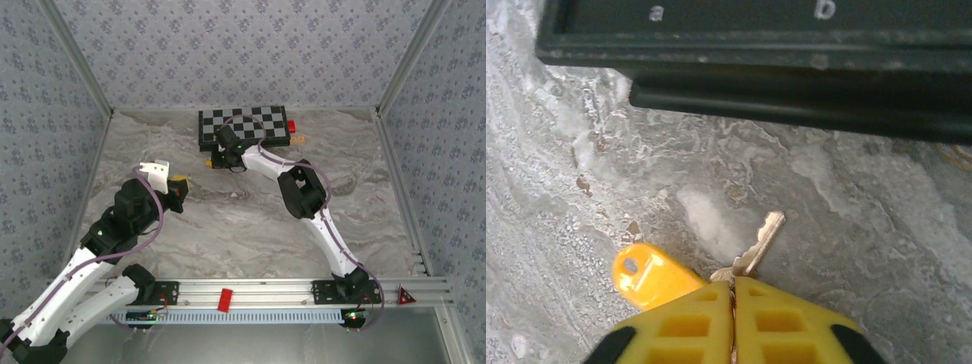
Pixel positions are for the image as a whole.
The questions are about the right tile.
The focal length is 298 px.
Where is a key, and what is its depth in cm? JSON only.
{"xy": [760, 241], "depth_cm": 9.8}
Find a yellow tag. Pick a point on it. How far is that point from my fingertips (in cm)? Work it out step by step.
Where the fingertips would meet: at (733, 294), depth ≈ 9.3 cm
Yellow tag: at (646, 274), depth ≈ 10.5 cm
Ahead = object depth − fingertip depth = 10.5 − 9.3 = 1.2 cm
Right of the fingertips ≈ -3.1 cm
Down from the fingertips ≈ -0.2 cm
Distance = √(ahead² + right² + down²) = √(1.2² + (-3.1)² + (-0.2)²) = 3.3 cm
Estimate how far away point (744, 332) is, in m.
0.062
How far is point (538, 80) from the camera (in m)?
0.148
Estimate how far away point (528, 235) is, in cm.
14.1
